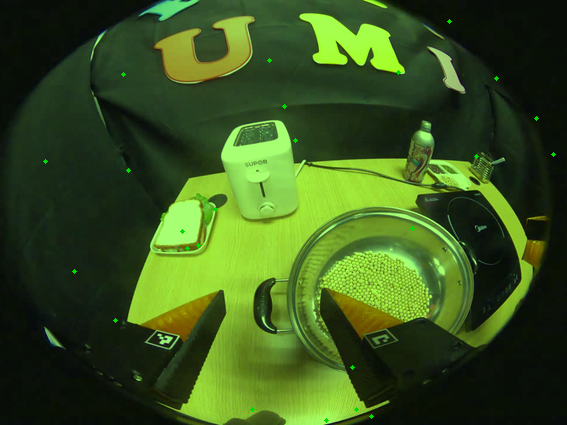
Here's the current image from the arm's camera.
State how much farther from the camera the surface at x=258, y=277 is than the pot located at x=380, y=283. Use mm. About 46 mm.
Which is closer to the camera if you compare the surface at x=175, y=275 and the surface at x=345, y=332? The surface at x=345, y=332.
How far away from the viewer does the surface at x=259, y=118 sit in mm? About 466 mm.
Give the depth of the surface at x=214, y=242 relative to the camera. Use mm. About 345 mm.
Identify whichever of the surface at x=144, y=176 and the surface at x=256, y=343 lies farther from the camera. The surface at x=144, y=176.
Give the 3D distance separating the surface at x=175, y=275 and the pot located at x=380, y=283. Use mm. About 352 mm.
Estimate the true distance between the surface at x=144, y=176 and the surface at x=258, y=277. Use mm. About 597 mm.
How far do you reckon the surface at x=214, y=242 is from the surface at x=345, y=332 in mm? About 312 mm.
